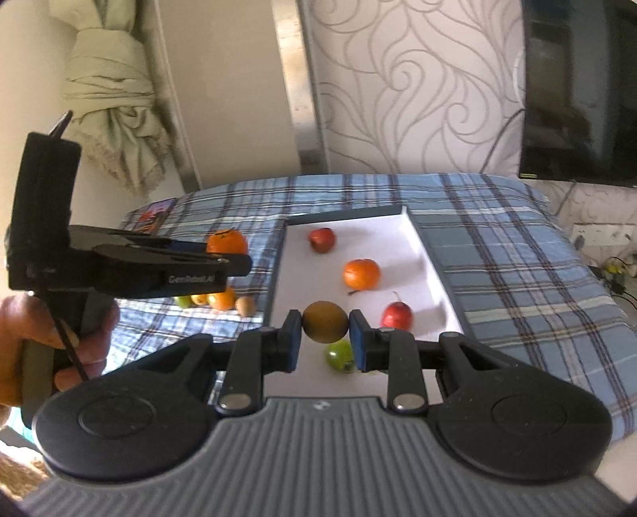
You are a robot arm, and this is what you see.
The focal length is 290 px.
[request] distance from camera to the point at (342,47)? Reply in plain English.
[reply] Around 53.5 cm.
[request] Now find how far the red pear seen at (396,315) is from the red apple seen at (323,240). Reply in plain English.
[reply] approx 16.1 cm
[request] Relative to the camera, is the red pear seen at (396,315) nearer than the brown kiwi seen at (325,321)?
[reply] no
